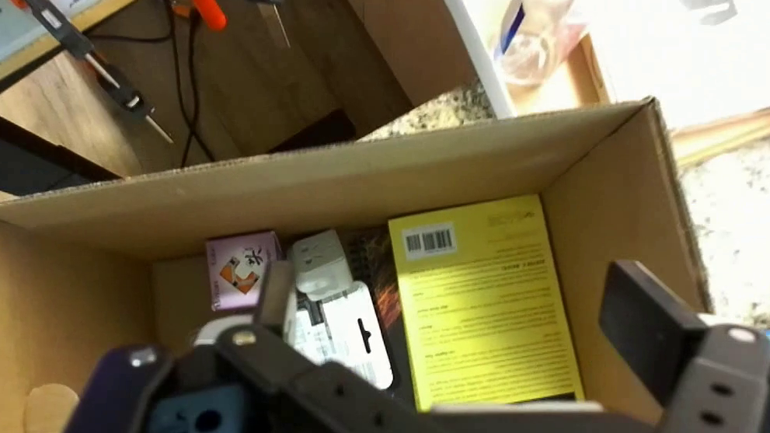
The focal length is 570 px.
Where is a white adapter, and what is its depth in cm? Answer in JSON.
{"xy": [321, 261], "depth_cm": 50.3}
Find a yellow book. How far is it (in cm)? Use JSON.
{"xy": [482, 300], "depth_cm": 50.4}
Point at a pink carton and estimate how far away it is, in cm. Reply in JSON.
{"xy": [242, 265], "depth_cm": 49.6}
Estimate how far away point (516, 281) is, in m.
0.505
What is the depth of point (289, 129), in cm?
148.1
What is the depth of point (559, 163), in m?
0.414
